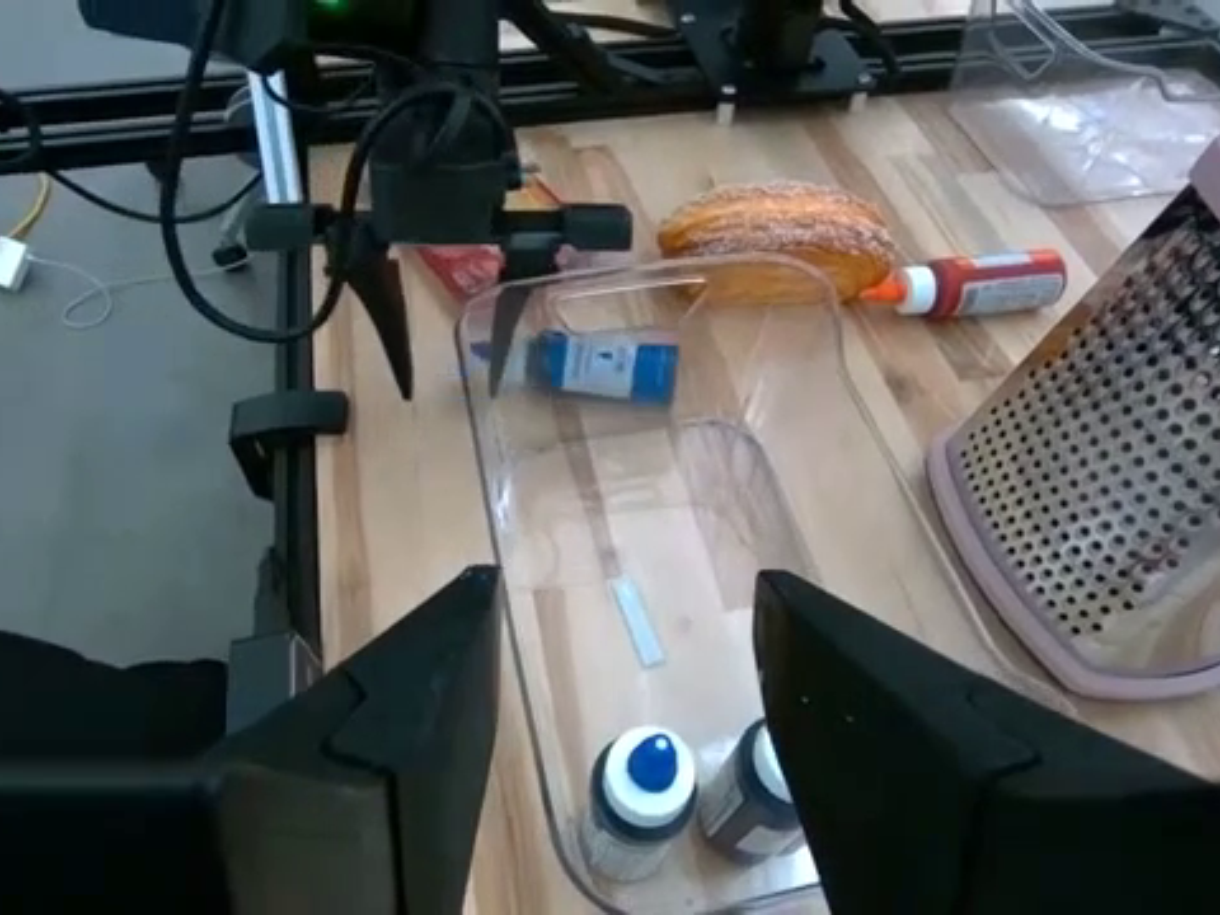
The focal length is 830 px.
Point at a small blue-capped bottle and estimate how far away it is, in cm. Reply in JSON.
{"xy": [644, 776], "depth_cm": 24.9}
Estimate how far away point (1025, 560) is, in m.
0.360
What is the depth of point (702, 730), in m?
0.353
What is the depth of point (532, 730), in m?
0.352
